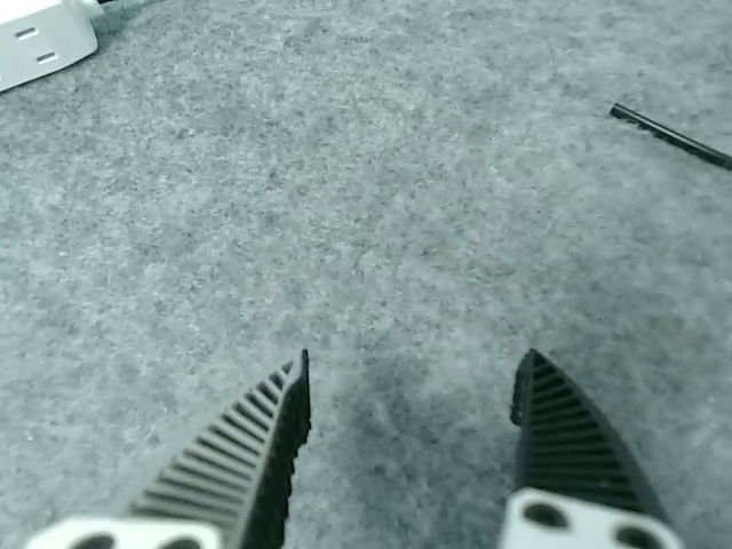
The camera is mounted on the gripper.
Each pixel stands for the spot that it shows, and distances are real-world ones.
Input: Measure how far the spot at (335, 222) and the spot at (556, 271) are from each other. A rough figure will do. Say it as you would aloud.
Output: Seventy-four millimetres
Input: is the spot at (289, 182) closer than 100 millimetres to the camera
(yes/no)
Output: No
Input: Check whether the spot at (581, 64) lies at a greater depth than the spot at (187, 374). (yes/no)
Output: Yes
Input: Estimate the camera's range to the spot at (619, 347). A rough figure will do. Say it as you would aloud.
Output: One hundred fifty-eight millimetres
